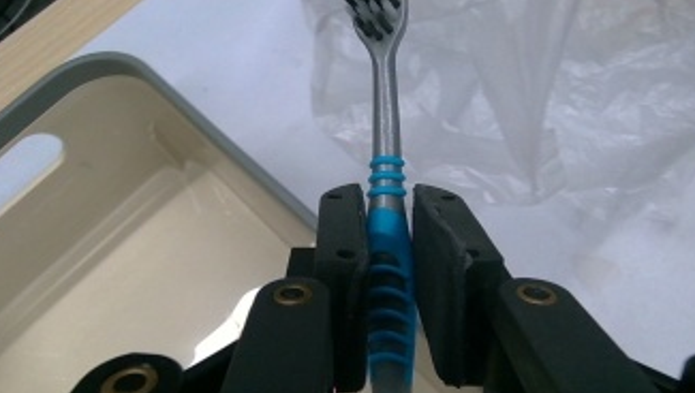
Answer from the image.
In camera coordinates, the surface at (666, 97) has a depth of 24.5 cm.
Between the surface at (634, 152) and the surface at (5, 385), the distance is 35.9 cm.
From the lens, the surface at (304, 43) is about 31.6 cm away.
